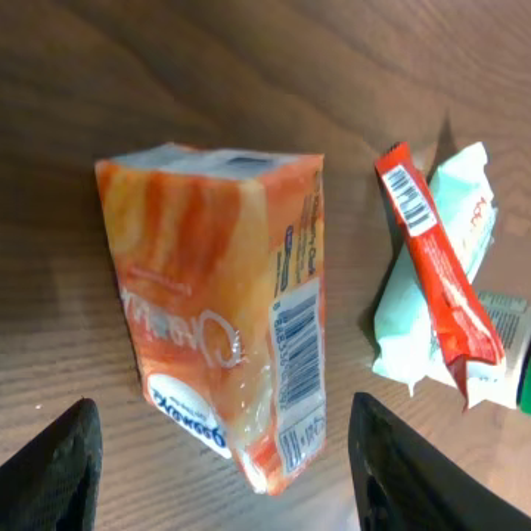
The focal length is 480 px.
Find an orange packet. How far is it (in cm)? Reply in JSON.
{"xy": [213, 213], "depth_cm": 9.0}
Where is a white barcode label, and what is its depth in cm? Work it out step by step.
Pixel: (409, 201)
Edges: (392, 170), (425, 230)
Size in pixels = sqrt((425 - 392)^2 + (230 - 170)^2) = 68 px
Actual size ≈ 3.2 cm
Depth = focal length * actual size / size in pixels = 480 * 3.2 / 68 = 22.6 cm
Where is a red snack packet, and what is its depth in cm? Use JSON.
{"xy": [472, 347], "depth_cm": 24.6}
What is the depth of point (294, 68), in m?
0.164
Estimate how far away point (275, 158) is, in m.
0.102
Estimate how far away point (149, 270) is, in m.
0.112
